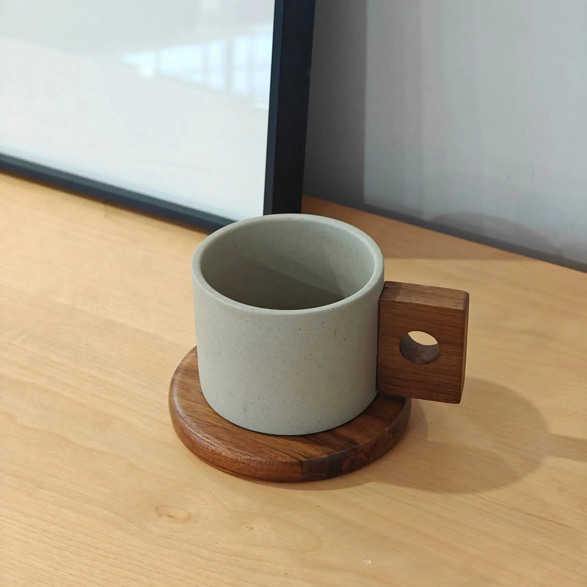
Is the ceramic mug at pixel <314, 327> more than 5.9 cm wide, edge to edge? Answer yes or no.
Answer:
Yes.
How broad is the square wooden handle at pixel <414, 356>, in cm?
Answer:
4 cm.
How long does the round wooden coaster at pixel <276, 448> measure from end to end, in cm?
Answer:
10 cm.
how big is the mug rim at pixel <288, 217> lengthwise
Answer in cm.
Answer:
9 cm.
